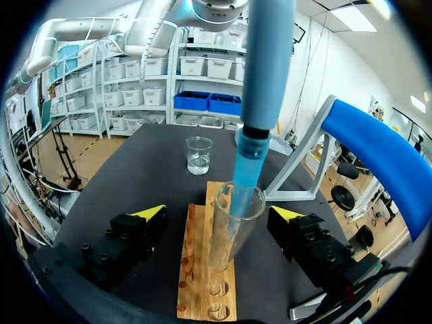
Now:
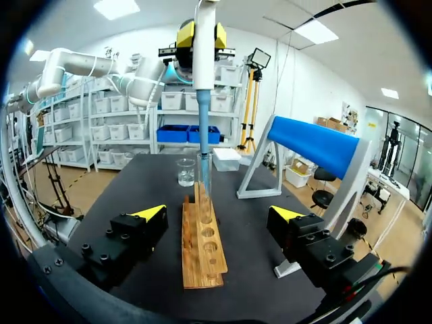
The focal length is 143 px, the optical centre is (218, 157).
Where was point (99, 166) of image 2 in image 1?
[112, 132]
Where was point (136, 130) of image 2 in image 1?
[151, 96]
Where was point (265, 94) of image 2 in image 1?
[295, 71]
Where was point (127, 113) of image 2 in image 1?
[142, 78]
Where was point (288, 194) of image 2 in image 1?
[322, 199]
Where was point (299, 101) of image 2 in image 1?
[329, 85]
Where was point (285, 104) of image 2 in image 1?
[315, 85]
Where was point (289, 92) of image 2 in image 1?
[319, 73]
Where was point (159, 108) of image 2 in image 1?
[178, 73]
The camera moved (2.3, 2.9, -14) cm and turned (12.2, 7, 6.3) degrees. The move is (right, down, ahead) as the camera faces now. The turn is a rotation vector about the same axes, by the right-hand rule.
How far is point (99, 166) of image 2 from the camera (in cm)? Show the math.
Same point in image 1: (112, 132)
Lens distortion: too large to triangulate
Depth ~ 178.5 cm
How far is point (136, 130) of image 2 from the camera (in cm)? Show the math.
Same point in image 1: (151, 96)
Lens distortion: too large to triangulate
Depth ~ 174.3 cm
